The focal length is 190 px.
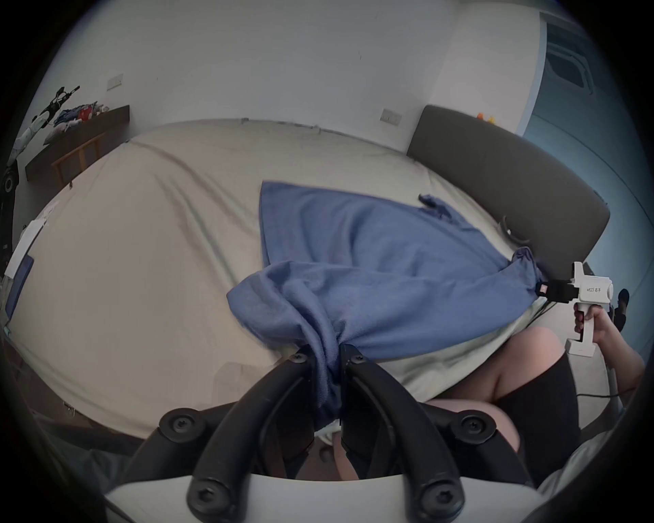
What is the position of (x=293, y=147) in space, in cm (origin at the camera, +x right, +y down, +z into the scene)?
(-12.2, -41.3, 61.3)

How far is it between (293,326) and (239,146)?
0.635 metres

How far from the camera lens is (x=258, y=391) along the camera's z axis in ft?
0.202

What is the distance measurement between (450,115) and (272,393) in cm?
157.5

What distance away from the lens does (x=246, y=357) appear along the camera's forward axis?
0.146m

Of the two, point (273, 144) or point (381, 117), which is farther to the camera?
point (381, 117)

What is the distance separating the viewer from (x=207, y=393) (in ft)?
0.375

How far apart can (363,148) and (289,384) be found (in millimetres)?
1118

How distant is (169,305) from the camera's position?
15.4 centimetres

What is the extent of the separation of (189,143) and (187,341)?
2.353 ft

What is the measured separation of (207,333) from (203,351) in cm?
1.8

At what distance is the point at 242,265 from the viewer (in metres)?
0.213

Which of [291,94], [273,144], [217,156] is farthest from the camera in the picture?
[291,94]

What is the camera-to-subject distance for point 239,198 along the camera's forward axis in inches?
12.00

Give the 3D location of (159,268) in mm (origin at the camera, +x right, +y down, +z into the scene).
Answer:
(-200, 7, 176)

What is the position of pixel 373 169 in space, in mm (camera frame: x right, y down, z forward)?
(168, -341, 644)

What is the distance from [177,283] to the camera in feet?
0.564

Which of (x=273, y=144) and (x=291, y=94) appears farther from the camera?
(x=291, y=94)

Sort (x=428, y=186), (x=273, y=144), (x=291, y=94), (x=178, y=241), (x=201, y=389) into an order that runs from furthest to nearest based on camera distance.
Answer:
(x=291, y=94)
(x=428, y=186)
(x=273, y=144)
(x=178, y=241)
(x=201, y=389)

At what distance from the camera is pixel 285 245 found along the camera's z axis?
233 mm

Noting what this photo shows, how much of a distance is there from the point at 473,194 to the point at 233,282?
1215 millimetres

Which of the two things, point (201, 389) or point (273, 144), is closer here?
point (201, 389)

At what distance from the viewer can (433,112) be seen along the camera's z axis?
3.334 ft
